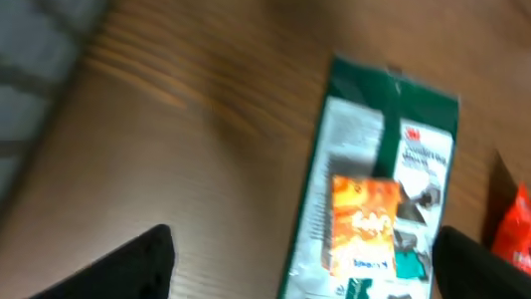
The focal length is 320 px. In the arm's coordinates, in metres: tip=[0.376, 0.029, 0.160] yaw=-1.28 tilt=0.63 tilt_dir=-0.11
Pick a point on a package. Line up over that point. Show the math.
Package: pixel (388, 123)
Spot straight below the gripper: (239, 194)
Error right in the picture: about 0.127 m
Error up in the picture: about 0.062 m
Picture right, in the arm's axes = (cos(yaw), sin(yaw)) = (cos(-1.28), sin(-1.28)) = (0.287, -0.958)
Picture up, in the arm's axes = (-sin(yaw), cos(yaw)) = (0.958, 0.287)
Move = error right * picture right + error up * picture up = 0.127 * (0.287, -0.958) + 0.062 * (0.958, 0.287) = (0.096, -0.104) m
Goal = tip + move = (0.376, 0.029) + (0.096, -0.104) = (0.472, -0.075) m
Distance to move = sqrt(0.096^2 + (-0.104)^2) = 0.142 m
Lined up already (within 0.02 m)? 0.142 >= 0.02, so no
